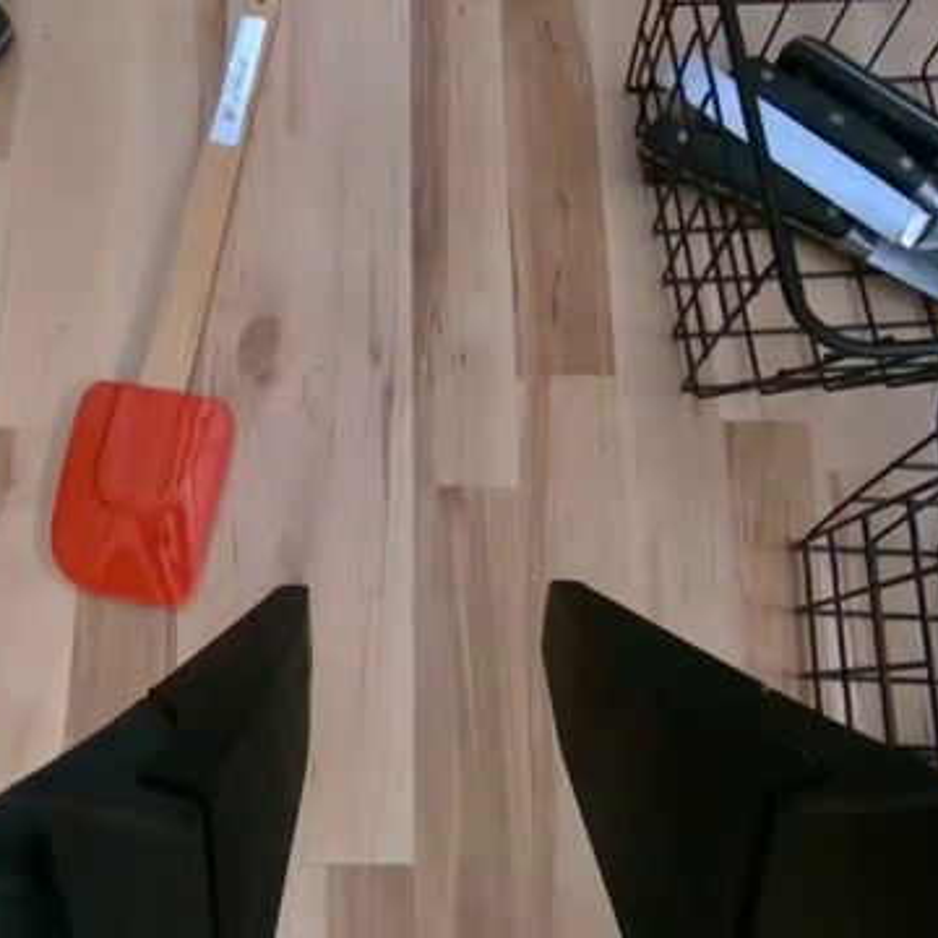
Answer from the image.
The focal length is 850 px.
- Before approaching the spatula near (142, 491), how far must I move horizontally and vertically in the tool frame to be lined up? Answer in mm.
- Left: 96 mm; down: 67 mm.
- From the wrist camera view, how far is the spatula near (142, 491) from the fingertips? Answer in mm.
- Around 240 mm.
